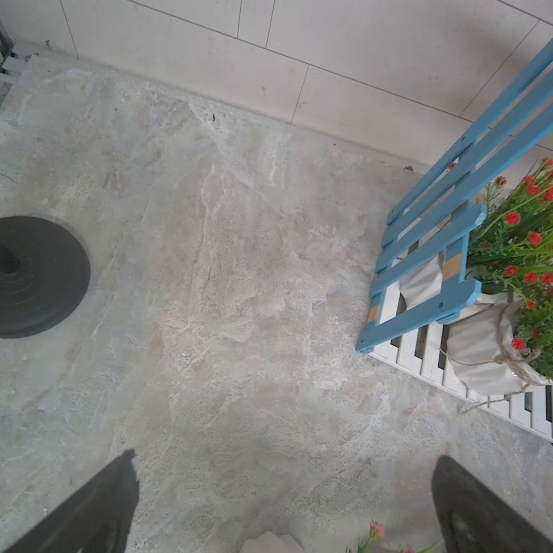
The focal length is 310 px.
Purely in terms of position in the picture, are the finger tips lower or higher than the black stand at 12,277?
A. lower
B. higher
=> A.
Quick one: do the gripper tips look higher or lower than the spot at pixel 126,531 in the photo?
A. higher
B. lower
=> A.
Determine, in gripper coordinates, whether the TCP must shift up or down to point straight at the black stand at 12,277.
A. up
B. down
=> B.
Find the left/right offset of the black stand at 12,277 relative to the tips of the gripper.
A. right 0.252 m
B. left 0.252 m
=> B.
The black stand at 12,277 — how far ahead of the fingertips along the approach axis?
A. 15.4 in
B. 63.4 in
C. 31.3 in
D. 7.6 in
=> D.
